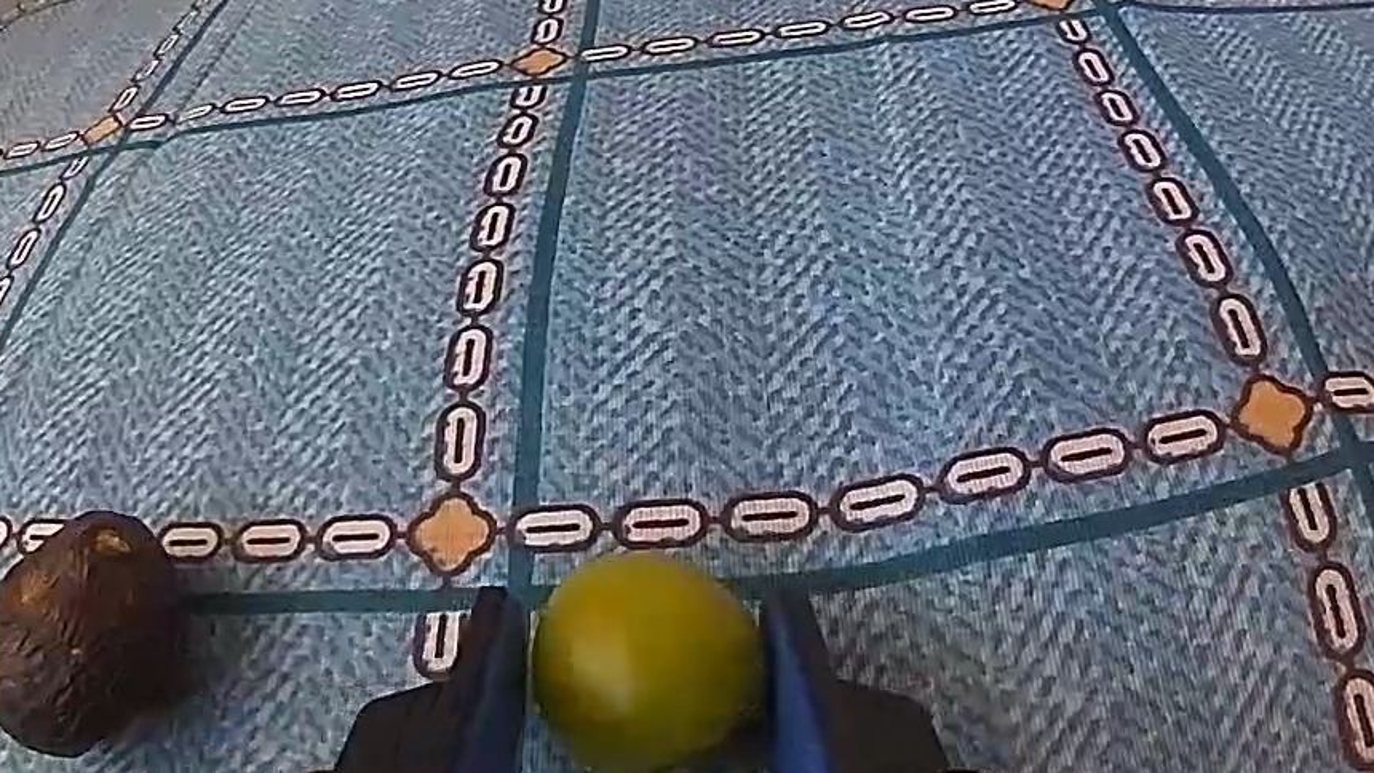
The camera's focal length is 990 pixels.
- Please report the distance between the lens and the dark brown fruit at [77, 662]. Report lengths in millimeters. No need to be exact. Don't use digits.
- one hundred twelve millimetres
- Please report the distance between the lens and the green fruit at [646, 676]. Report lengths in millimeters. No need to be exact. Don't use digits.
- one hundred four millimetres
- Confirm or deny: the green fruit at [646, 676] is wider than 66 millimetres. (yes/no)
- no
